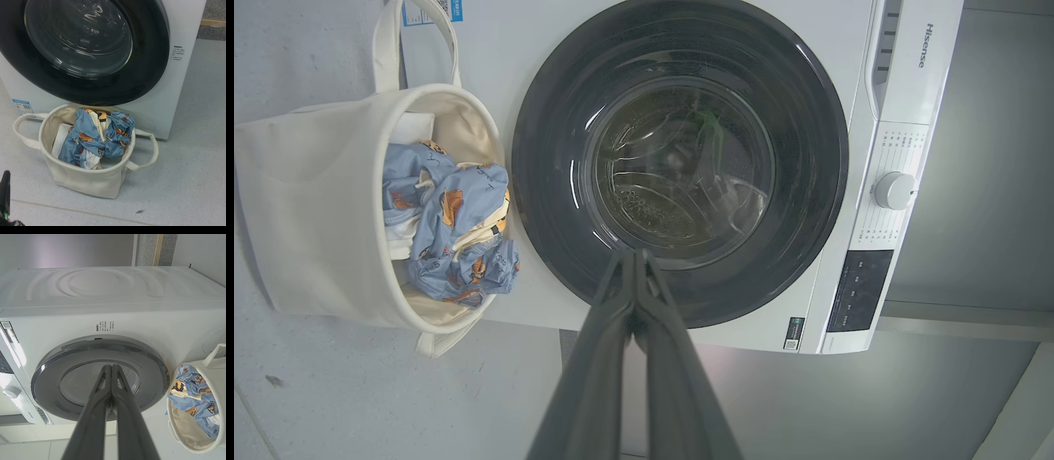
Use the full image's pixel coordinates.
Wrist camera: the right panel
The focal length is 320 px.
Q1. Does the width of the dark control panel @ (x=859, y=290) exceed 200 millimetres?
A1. No.

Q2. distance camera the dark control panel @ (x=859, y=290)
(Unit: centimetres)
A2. About 54.4 centimetres.

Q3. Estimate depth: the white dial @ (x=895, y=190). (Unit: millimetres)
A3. About 467 millimetres.

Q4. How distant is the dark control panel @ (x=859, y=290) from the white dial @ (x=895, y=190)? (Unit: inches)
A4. About 7.4 inches.

